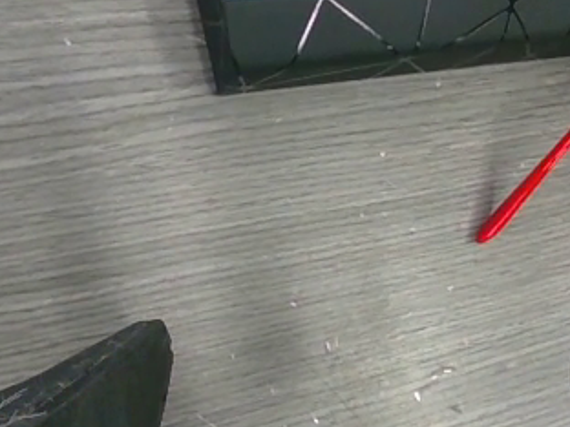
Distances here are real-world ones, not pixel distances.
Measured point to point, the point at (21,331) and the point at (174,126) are 6.9 centimetres apart.
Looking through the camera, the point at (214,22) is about 19.7 centimetres away.
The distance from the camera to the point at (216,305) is 20.8 centimetres.
